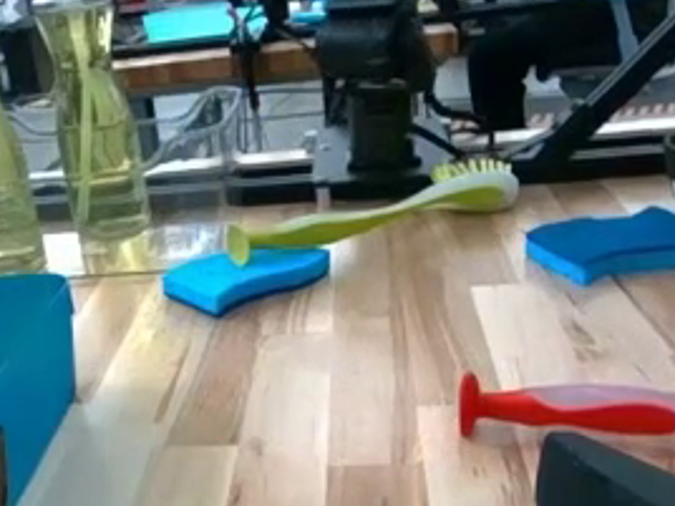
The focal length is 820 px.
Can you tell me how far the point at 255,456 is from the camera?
0.387 meters

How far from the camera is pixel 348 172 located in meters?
0.775

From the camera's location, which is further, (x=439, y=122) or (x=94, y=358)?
(x=439, y=122)

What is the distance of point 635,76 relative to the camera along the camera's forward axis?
0.776 meters

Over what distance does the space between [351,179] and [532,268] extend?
223 mm

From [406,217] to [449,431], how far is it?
330 millimetres

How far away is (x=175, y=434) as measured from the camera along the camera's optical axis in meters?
0.409

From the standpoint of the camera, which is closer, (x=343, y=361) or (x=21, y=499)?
(x=21, y=499)

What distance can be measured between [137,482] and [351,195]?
44.8 cm

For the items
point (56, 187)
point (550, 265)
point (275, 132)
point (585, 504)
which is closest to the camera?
point (585, 504)

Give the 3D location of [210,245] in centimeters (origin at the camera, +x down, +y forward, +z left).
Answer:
(-0.6, 68.0, 10.8)

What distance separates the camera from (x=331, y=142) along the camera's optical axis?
82.8 cm

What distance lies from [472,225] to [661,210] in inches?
5.35

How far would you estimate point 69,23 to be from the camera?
634mm

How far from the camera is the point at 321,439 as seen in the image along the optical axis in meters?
0.400

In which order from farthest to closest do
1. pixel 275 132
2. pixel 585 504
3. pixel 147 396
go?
pixel 275 132 → pixel 147 396 → pixel 585 504

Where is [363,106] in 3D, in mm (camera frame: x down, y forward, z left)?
(-126, 742, -20)

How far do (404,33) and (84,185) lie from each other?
291mm

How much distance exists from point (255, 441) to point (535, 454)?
0.132m

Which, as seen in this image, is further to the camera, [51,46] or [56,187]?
[56,187]

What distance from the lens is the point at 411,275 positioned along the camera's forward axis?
59.7 centimetres

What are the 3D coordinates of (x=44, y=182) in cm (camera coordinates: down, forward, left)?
(-7.0, 78.2, 29.0)

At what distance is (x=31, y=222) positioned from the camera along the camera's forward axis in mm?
635
